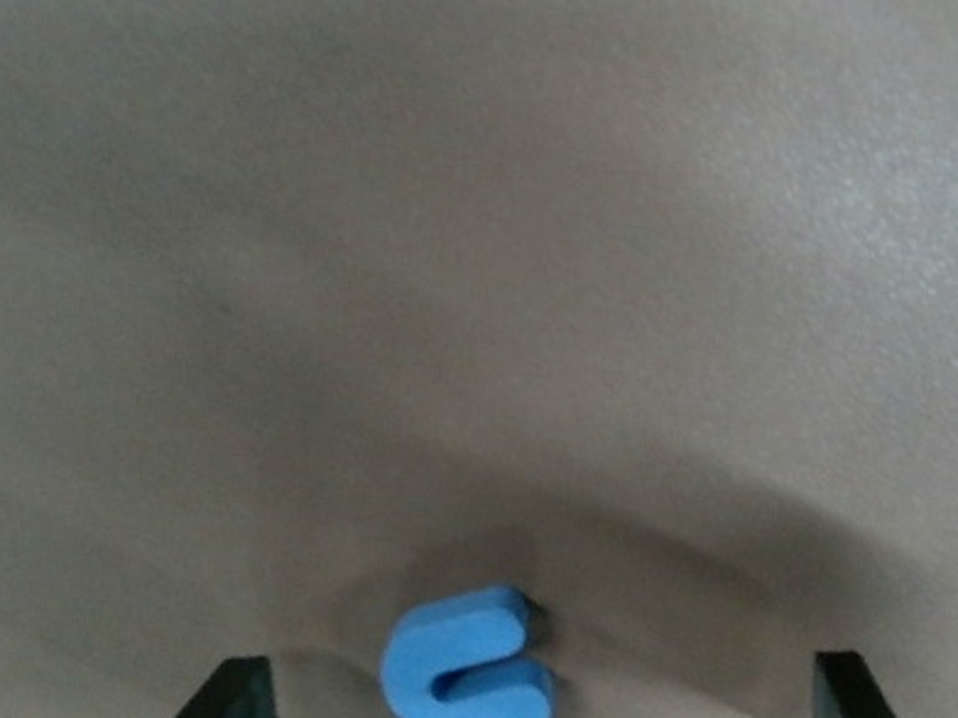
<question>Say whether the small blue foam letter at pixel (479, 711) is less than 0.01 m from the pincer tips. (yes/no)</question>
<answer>No</answer>
